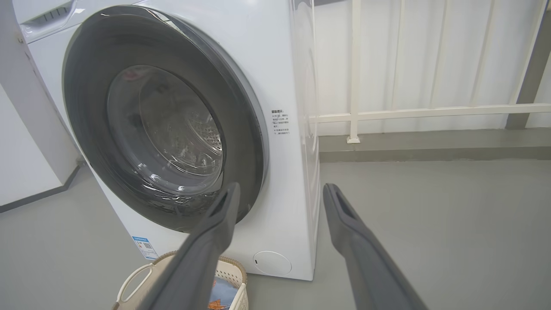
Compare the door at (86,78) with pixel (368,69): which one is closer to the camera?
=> door at (86,78)
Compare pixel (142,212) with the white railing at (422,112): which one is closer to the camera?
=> pixel (142,212)
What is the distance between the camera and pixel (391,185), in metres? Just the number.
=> 0.900
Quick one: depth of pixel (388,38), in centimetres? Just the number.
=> 95.8
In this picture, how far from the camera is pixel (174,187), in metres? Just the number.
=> 0.527
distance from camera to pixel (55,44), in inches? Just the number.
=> 16.1
